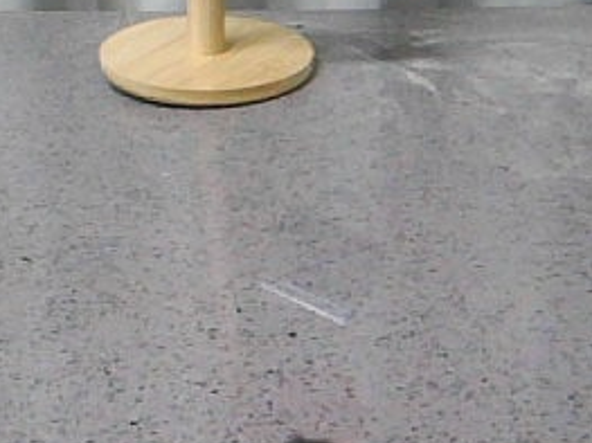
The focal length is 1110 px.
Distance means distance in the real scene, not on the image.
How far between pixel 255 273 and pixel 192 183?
0.305 feet

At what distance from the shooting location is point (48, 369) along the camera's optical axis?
1.270 ft

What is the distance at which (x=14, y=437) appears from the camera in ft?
1.16

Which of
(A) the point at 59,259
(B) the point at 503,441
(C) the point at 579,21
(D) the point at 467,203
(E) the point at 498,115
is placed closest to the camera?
(B) the point at 503,441

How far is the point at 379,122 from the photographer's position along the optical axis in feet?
1.95

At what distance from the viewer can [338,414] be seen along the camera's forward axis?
0.36 meters

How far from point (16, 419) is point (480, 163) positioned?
0.27 meters

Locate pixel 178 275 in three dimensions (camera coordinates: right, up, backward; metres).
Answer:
(-0.047, -0.022, -0.447)

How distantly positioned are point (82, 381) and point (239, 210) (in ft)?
0.46

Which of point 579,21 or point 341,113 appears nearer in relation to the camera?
point 341,113

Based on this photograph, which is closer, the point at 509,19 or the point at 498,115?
the point at 498,115

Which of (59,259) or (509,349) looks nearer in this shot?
(509,349)

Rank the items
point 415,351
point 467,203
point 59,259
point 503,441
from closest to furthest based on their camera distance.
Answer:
point 503,441, point 415,351, point 59,259, point 467,203

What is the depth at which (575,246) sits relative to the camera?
18.35 inches

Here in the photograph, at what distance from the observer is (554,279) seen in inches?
17.38

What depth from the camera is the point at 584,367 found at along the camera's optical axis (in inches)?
15.24

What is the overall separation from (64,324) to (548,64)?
1.233ft

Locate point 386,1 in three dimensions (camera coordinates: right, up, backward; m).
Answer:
(0.065, 0.158, -0.800)

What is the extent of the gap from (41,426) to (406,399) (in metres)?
0.12

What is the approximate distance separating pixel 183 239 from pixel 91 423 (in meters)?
0.13

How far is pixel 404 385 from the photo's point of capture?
0.38 m

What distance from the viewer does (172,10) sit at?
2.580ft

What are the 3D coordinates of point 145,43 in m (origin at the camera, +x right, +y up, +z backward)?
(-0.091, 0.107, -0.667)
